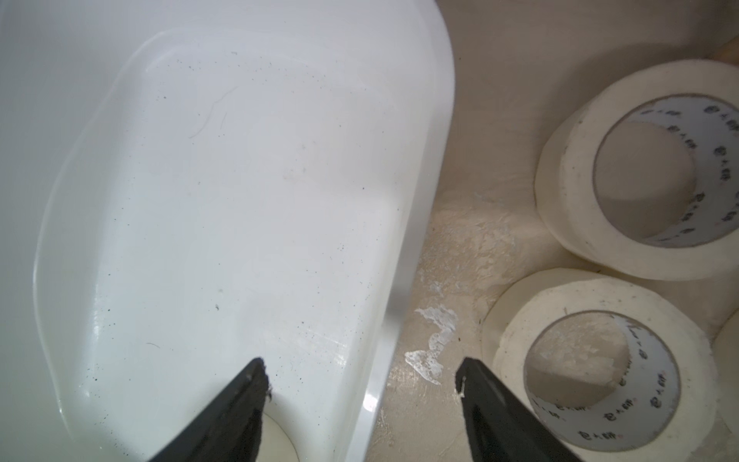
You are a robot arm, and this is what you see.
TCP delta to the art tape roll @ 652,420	right: 0.172m, then down: 0.078m, then forward: 0.030m
